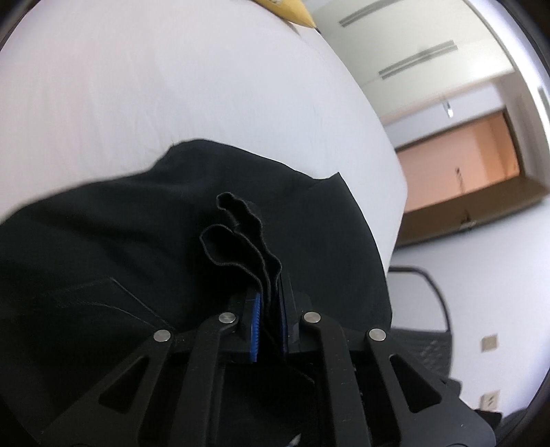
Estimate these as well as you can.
depth of the black fabric pants at (120, 241) - 4.6 inches.
pixel (192, 162) vs pixel (167, 206) depth delta - 1.2 inches.
white bed sheet in frame - Yes.
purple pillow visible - No.
